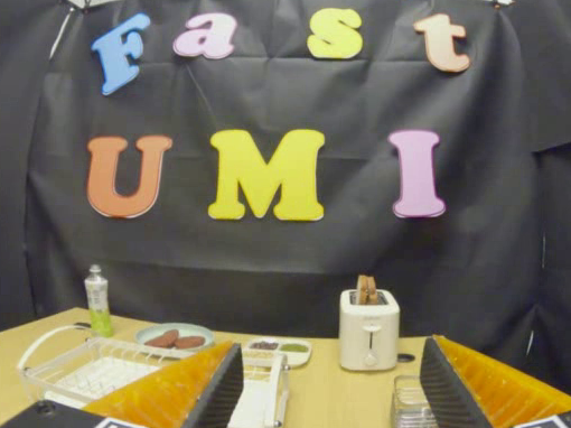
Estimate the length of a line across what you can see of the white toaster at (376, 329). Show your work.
Physical size: about 11.8 cm
Edges: (339, 329), (398, 329)
Size in pixels = 398 - 339 = 59 px
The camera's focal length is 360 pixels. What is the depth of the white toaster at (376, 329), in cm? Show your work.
Depth = focal length * physical size / size in pixels = 360 * 11.8 / 59 = 72.0 cm
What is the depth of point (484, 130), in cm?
110.6
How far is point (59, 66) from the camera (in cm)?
98.1
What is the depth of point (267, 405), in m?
0.373
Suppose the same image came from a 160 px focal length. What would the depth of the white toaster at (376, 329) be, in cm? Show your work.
Depth = focal length * physical size / size in pixels = 160 * 11.8 / 59 = 32.0 cm
